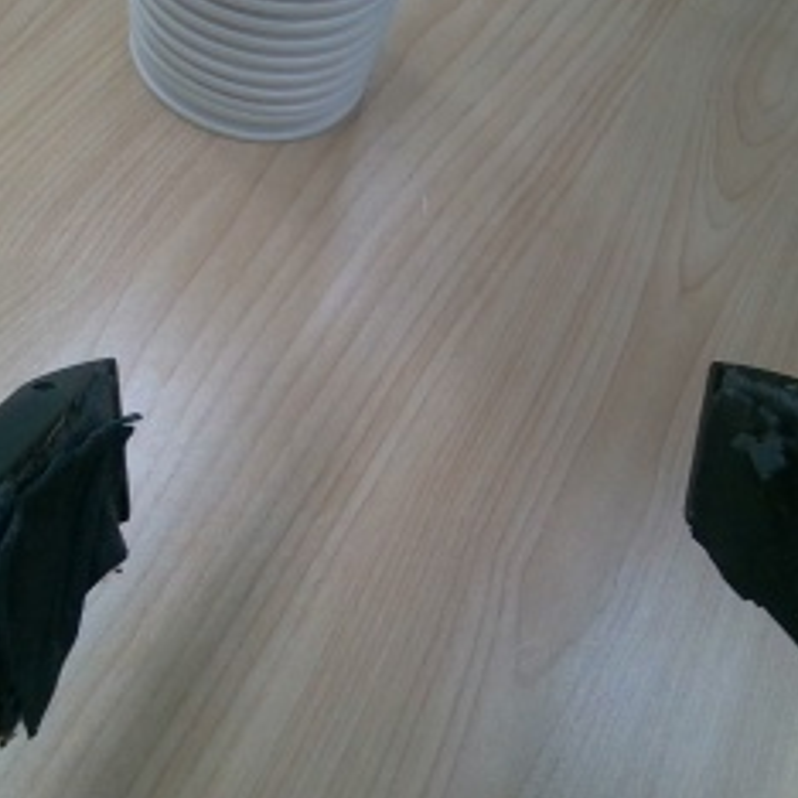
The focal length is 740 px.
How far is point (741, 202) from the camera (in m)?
0.242
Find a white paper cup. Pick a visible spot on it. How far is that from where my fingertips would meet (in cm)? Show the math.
Where the fingertips would meet: at (400, 405), depth ~ 11.2 cm
White paper cup: at (257, 52), depth ~ 18.4 cm
Forward = object depth - fingertip depth = 18.4 - 11.2 = 7.2 cm
Right of the fingertips ~ -2.9 cm
Down from the fingertips ~ -8.7 cm
Straight-line distance = sqrt(forward**2 + right**2 + down**2) = sqrt(7.2**2 + (-2.9)**2 + (-8.7)**2) = 11.7 cm
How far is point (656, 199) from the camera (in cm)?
23.5
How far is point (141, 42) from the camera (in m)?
0.201
